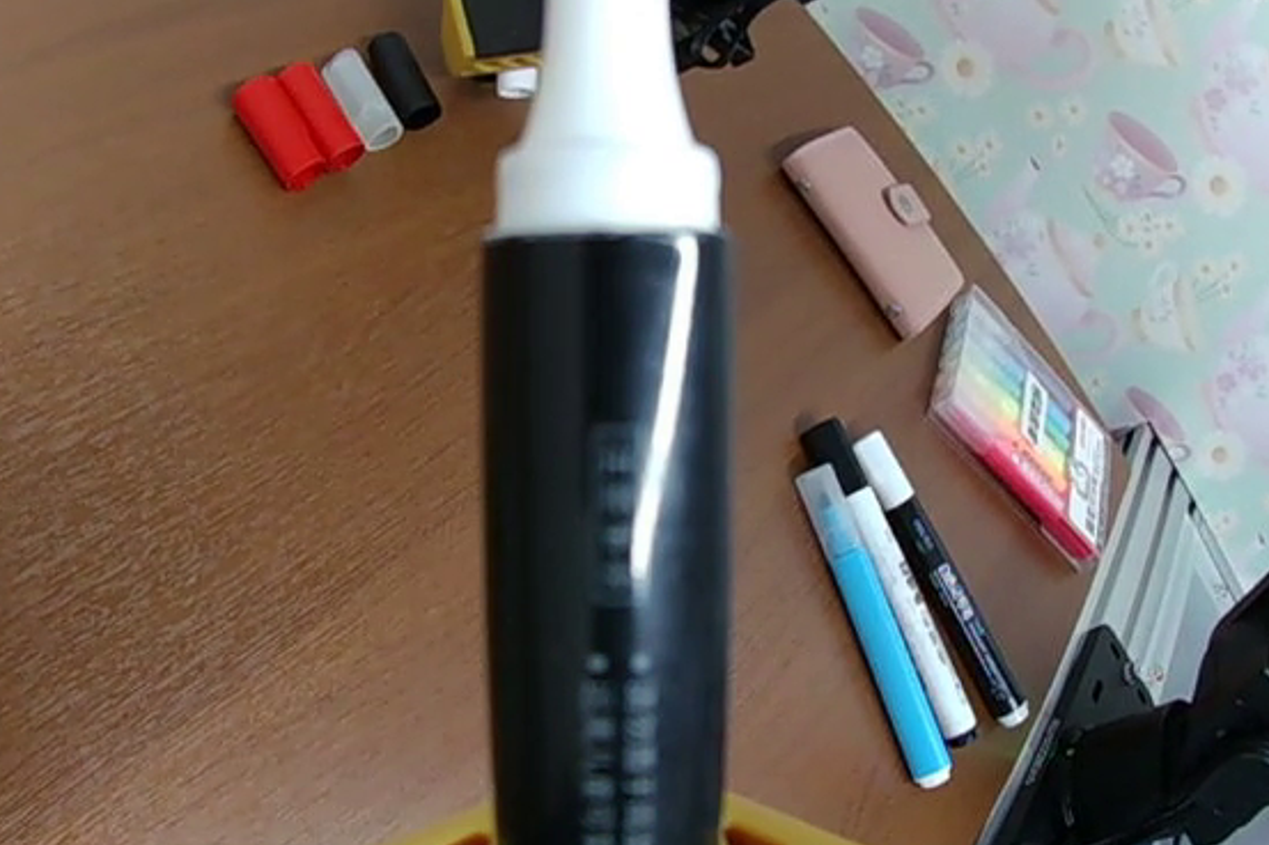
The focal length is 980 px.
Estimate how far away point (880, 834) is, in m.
0.305
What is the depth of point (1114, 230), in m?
0.571
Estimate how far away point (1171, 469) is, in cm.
58.5
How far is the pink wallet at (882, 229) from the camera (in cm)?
48.6
